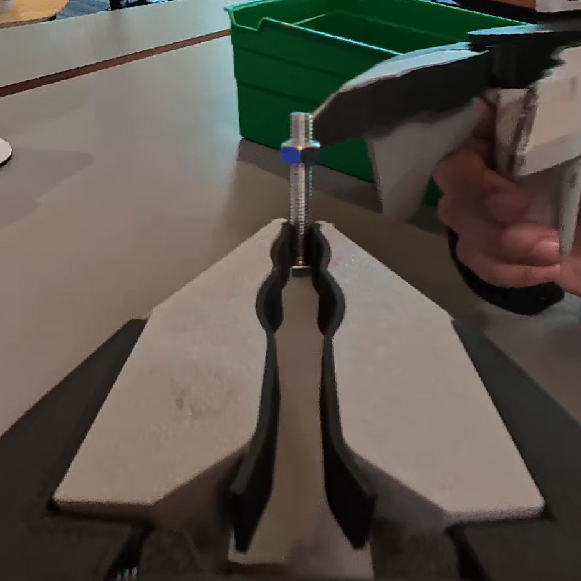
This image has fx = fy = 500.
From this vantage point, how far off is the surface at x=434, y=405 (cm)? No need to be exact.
approx. 8 cm
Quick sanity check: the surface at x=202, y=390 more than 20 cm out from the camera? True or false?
false
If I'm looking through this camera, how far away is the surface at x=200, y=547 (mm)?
approx. 74 mm
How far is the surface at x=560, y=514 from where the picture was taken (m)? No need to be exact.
approx. 0.06 m
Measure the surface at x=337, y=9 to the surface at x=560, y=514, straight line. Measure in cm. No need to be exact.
approx. 56 cm
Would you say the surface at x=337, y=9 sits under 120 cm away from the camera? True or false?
true
